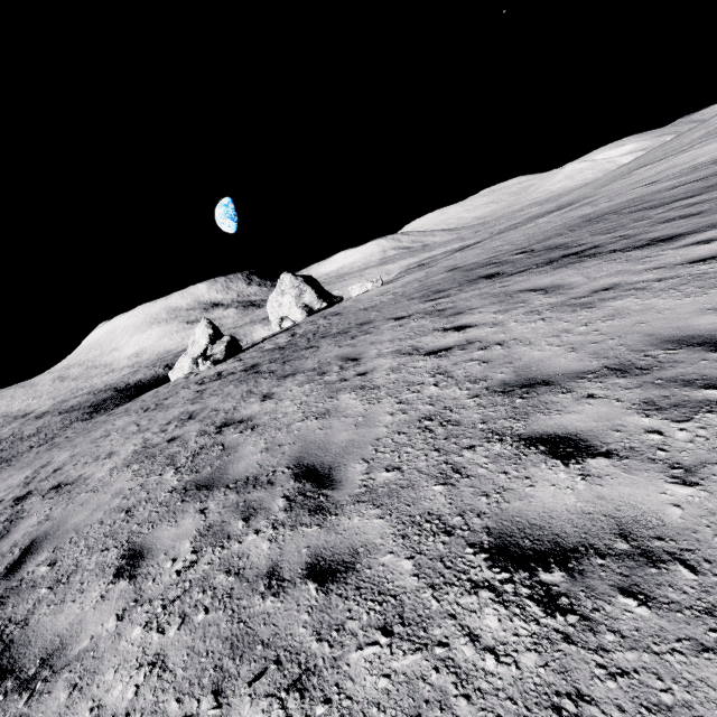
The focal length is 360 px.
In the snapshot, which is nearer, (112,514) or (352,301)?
(112,514)

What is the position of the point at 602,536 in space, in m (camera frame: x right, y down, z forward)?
(1.37, 1.00, 2.02)

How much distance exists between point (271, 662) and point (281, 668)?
85mm

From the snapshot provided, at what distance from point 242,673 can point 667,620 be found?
217 cm

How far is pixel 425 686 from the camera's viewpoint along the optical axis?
1.67 m

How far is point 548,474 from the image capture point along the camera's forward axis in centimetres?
259

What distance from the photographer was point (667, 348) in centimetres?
348

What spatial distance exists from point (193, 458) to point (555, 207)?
30.2m

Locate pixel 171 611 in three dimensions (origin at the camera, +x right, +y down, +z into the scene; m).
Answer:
(-1.41, 1.91, 2.71)

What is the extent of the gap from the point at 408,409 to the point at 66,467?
30.5 feet

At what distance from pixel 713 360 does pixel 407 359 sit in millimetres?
3847

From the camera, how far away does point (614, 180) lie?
24828 millimetres

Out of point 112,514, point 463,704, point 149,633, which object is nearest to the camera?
point 463,704

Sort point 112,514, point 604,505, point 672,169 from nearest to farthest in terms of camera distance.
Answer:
point 604,505 → point 112,514 → point 672,169

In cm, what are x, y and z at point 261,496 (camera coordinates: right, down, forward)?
(-103, 147, 380)

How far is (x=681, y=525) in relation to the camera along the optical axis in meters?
1.91

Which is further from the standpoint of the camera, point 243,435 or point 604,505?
point 243,435

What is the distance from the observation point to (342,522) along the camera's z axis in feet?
9.64

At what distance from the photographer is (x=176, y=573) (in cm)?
304

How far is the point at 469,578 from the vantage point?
2074 mm

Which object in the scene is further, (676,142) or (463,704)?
(676,142)

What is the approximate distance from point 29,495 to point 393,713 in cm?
949

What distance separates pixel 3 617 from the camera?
3.45 metres
